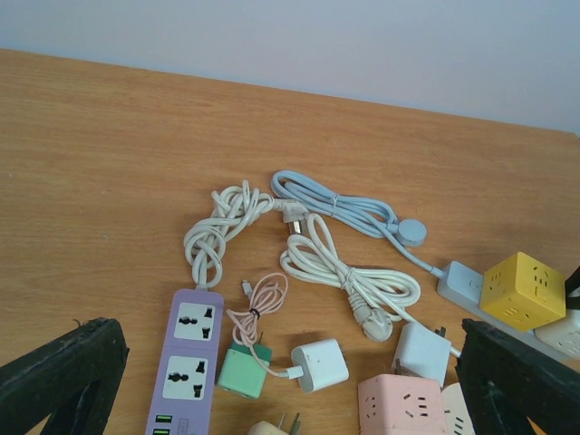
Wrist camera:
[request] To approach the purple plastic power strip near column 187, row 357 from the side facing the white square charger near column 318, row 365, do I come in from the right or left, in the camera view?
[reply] right
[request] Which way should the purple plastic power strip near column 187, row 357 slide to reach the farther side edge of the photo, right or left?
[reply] right
